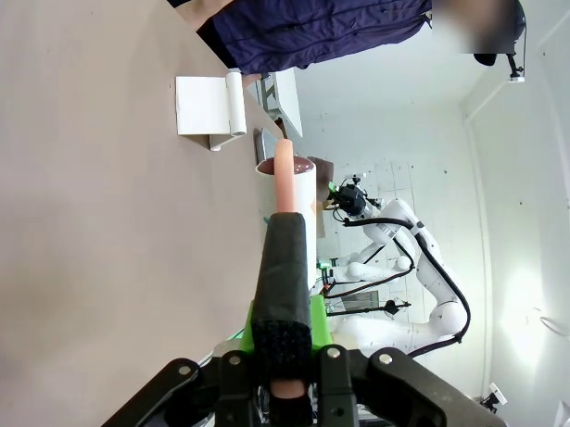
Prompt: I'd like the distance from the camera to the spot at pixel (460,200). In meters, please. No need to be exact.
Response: Approximately 3.6 m.

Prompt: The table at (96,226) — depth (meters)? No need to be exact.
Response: Approximately 0.3 m.

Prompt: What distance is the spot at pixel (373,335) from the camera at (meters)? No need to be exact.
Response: Approximately 1.0 m.

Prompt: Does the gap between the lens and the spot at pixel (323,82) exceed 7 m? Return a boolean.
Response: False

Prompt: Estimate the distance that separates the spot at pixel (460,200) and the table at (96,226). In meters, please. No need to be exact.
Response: Approximately 4.1 m.

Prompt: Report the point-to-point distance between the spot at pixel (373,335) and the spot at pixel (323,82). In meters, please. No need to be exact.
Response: Approximately 3.2 m.

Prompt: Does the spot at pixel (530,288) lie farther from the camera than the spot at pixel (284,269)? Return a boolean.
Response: True

